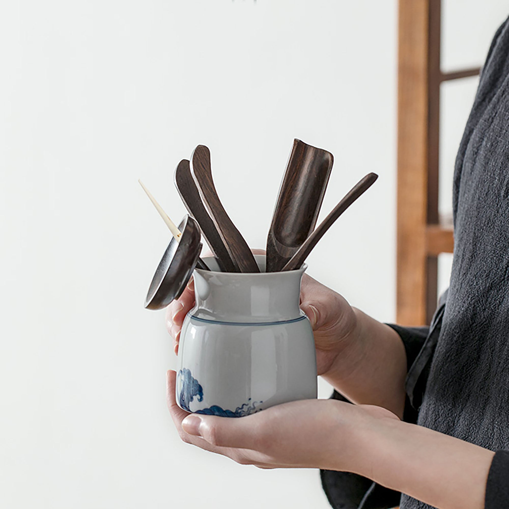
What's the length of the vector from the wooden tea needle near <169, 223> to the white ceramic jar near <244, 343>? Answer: Approximately 9.7 centimeters.
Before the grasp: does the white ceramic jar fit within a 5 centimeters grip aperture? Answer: No.
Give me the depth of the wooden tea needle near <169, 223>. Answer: Approximately 62.5 centimeters.
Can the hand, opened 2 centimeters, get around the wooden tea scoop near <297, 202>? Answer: No.
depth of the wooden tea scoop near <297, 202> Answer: Approximately 67.0 centimeters.
